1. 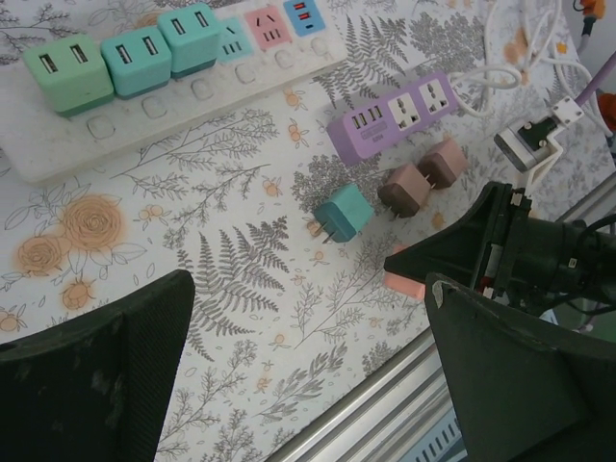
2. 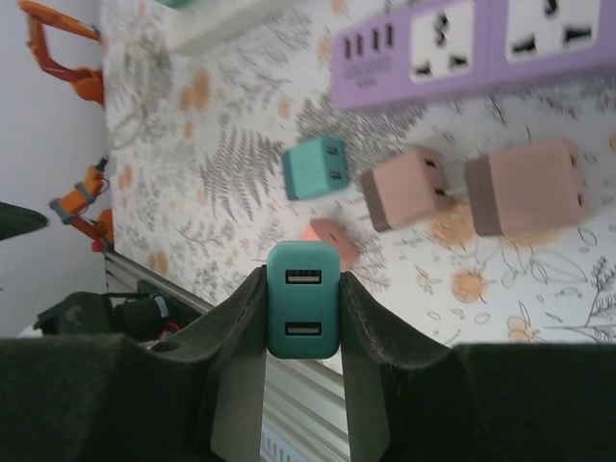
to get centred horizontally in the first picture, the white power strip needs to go right.
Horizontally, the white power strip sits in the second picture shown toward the left.
